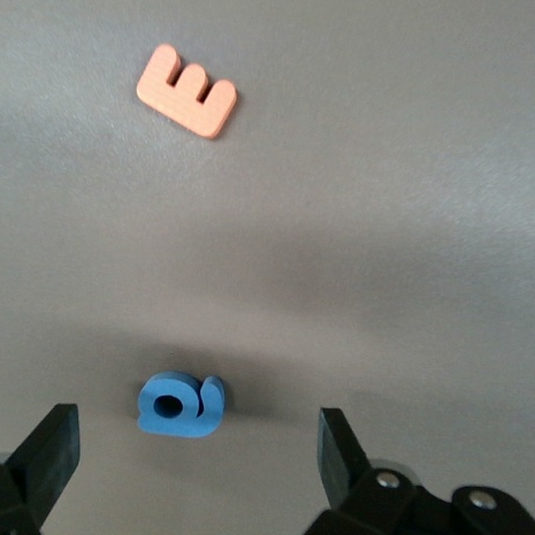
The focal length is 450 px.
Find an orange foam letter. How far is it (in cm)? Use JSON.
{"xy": [178, 102], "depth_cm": 15.3}
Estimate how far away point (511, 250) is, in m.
0.16
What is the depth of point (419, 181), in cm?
15.8
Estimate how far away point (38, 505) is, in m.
0.12
